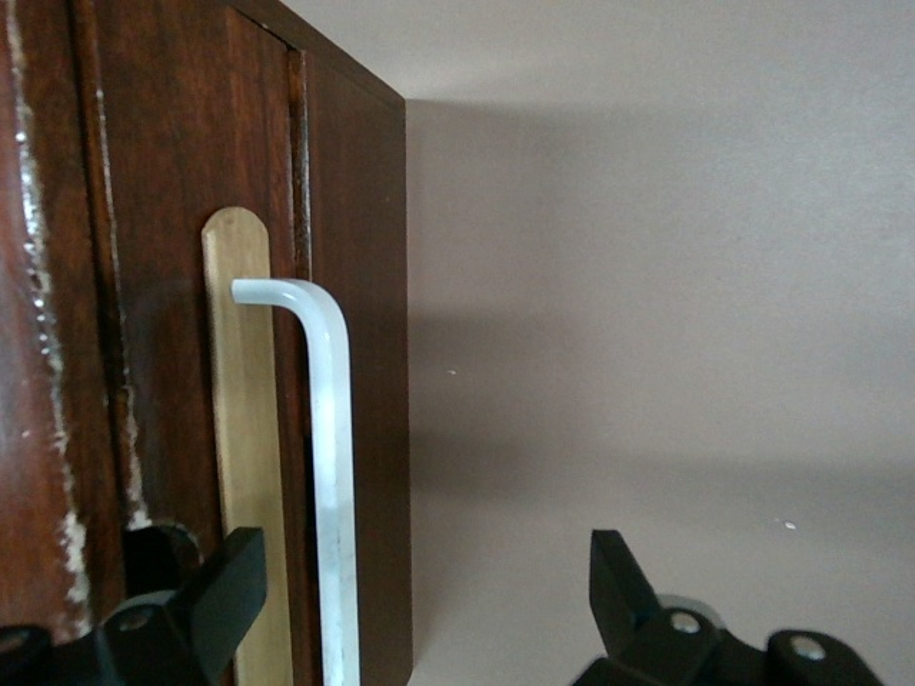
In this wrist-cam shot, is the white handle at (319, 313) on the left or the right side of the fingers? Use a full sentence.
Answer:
With the gripper as reference, the white handle at (319, 313) sits to the left.
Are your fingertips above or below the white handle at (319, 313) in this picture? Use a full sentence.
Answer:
In the picture, the fingertips are below the white handle at (319, 313).
